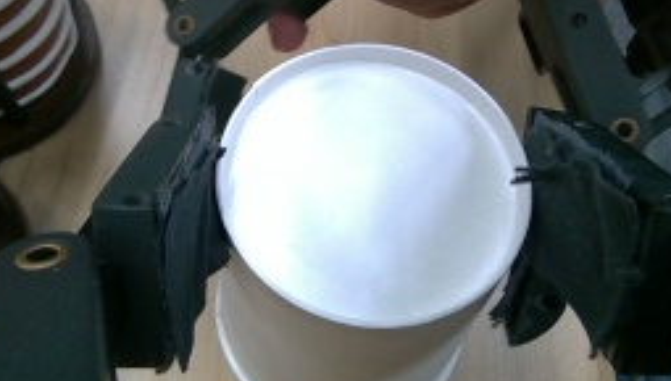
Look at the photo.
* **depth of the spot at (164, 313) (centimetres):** 7.6
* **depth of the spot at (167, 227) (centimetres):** 7.5
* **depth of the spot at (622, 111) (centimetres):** 11.3
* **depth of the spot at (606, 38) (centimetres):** 11.4
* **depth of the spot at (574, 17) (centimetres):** 11.7
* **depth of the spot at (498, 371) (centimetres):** 23.8
